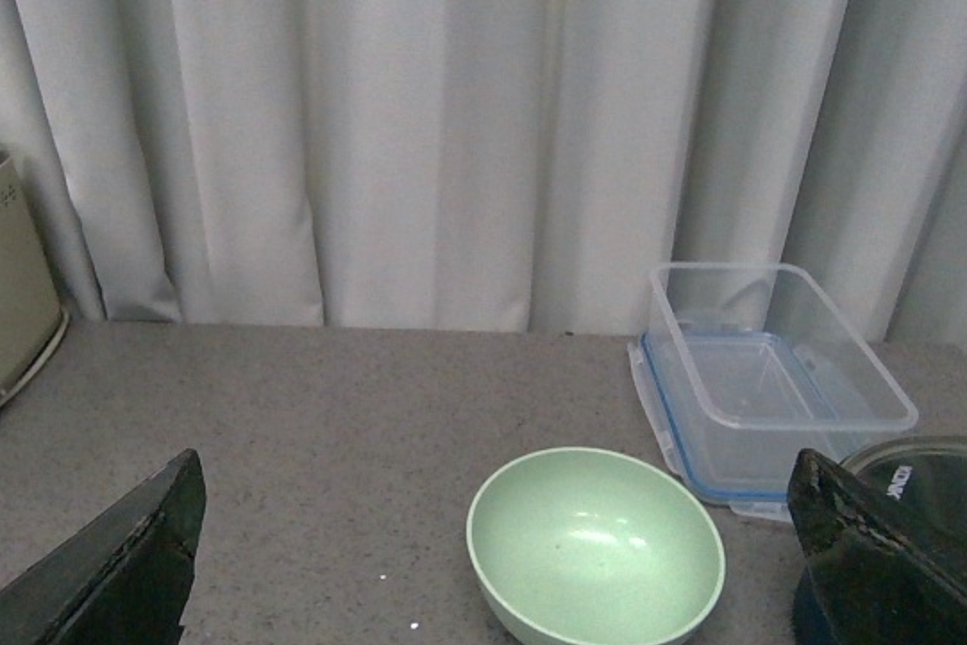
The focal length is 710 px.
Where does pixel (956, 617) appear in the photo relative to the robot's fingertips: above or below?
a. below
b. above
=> a. below
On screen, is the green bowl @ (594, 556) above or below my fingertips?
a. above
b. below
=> b. below
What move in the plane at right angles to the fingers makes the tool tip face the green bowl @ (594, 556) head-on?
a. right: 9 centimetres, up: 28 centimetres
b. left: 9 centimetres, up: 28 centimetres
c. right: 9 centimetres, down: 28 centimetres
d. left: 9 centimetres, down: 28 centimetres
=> c. right: 9 centimetres, down: 28 centimetres
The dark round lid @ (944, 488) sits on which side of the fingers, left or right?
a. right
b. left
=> a. right
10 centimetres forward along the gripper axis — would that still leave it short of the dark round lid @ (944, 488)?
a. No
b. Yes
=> b. Yes
